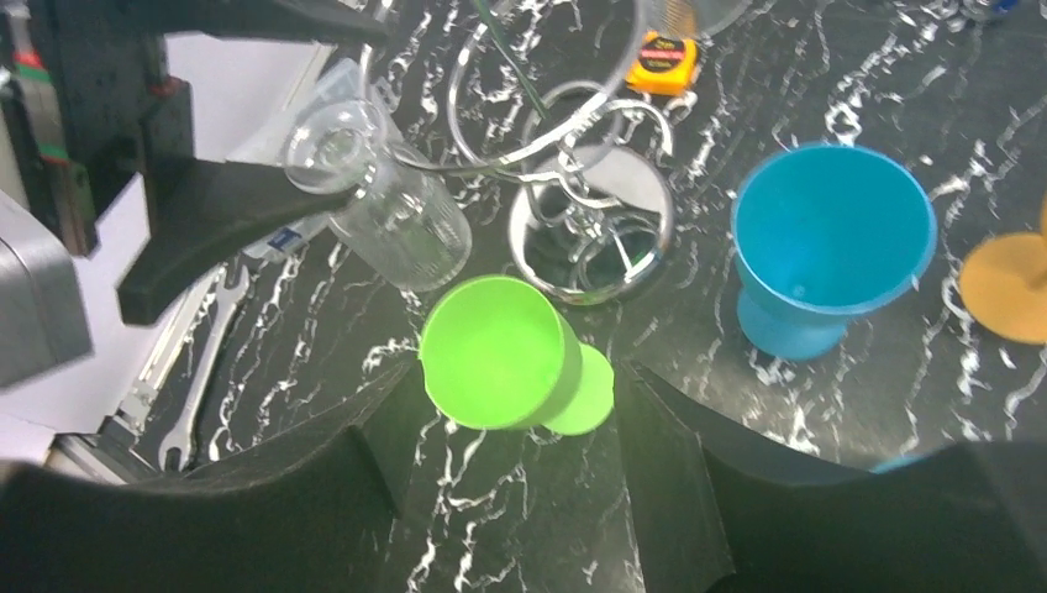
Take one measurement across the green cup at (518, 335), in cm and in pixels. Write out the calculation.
Physical size ≈ 7.8 cm
Opposite edges: (513, 427), (522, 282)
Apparent size = √((522 - 513)² + (427 - 282)²) = 145 px
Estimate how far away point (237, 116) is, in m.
0.68
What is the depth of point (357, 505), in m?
0.10
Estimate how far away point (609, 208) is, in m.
0.45
